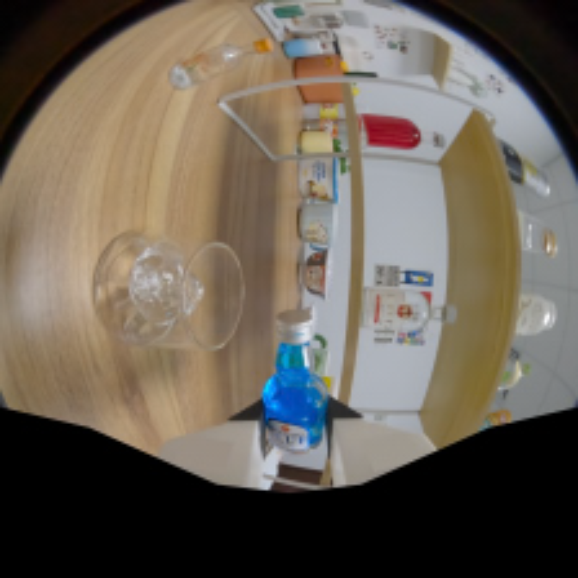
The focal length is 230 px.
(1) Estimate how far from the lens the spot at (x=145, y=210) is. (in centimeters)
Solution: Approximately 14.2cm.
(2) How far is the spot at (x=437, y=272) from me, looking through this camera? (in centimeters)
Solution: Approximately 172.4cm.
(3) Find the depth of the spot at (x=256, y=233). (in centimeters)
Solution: Approximately 35.0cm.
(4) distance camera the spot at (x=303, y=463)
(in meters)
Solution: Approximately 2.311m.
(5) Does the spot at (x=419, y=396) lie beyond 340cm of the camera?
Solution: No.
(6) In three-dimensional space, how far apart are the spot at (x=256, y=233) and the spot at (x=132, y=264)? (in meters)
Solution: Approximately 0.261m.
